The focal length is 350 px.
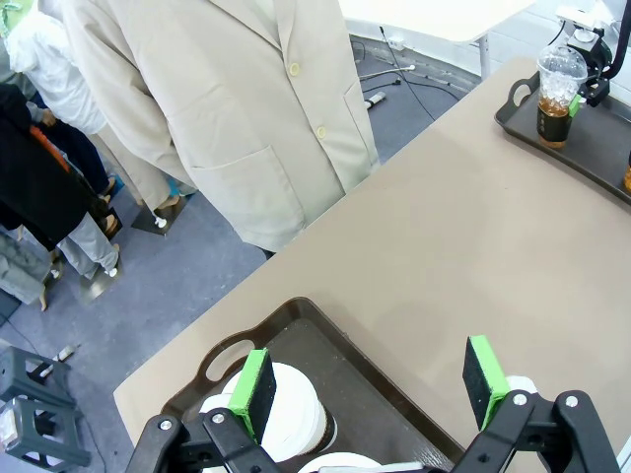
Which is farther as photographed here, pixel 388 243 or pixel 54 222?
pixel 54 222

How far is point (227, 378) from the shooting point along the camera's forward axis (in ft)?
1.540

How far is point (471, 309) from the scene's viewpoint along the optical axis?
43.9cm

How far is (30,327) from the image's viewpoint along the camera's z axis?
186.1 cm

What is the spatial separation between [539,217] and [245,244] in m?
1.419

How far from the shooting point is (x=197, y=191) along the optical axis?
6.671ft

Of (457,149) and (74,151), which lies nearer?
(457,149)

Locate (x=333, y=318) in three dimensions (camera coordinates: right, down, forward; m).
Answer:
(0.015, 0.089, 0.485)

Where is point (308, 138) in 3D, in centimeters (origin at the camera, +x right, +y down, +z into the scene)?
(-2.2, -17.7, 52.2)

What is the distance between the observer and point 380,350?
0.445 m

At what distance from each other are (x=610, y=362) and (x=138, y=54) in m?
0.714

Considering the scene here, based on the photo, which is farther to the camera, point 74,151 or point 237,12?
point 74,151

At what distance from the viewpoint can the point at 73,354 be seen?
164.0cm

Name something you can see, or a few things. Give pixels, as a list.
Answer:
- white lid (287, 408)

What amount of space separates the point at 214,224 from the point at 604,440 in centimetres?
190.9

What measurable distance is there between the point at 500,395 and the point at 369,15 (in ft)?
3.784

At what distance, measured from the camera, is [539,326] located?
40.1cm

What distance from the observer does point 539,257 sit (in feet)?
1.467
